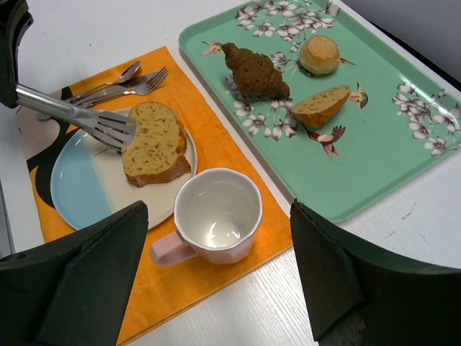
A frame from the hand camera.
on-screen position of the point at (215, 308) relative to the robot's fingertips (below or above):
Below.
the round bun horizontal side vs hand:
Right.
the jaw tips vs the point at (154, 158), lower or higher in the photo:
Lower.
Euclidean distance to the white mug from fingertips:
7.1 in.
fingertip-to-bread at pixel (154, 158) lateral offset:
Left 3.9 in.
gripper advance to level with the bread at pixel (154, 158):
7.1 in.
